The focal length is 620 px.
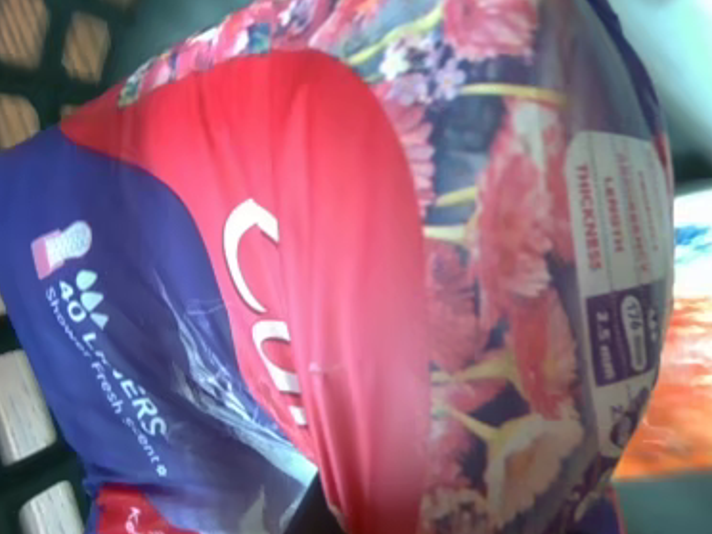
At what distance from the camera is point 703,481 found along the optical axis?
182mm

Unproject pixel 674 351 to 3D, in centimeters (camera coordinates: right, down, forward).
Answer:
(8.5, 2.2, 15.7)

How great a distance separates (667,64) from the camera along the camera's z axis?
146 millimetres

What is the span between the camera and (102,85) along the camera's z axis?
20.0 cm

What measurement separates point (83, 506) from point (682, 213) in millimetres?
173

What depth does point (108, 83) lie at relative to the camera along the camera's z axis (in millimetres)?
202

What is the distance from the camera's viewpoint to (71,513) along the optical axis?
16.4 cm

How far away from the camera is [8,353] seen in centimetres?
15.8

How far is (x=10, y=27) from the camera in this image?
16.8 cm

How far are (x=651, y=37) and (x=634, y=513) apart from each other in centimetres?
14.3

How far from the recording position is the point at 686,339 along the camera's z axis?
0.513 feet

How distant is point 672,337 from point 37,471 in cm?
16.4

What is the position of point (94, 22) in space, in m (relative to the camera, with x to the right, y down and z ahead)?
(-0.075, -0.071, 0.189)

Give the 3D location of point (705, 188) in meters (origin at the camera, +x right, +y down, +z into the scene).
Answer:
(0.092, -0.021, 0.155)

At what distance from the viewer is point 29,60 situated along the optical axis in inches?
6.91
